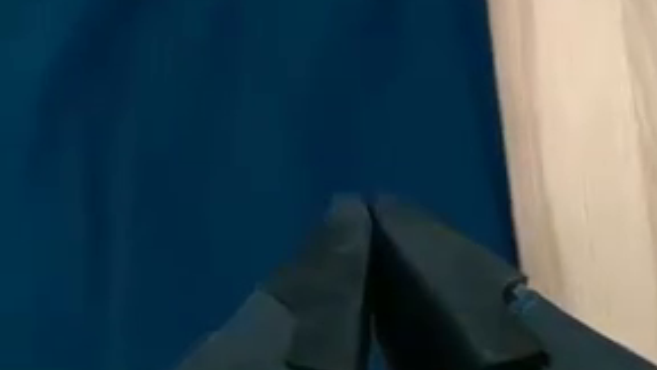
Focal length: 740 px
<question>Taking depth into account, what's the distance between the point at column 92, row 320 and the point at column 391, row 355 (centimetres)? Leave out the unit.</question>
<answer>16</answer>
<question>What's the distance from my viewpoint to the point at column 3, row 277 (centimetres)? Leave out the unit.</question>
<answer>24</answer>
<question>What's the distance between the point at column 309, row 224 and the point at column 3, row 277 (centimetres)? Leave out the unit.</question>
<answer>10</answer>
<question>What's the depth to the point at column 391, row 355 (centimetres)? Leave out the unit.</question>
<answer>10</answer>
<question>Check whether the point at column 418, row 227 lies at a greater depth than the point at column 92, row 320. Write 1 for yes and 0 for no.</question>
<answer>0</answer>
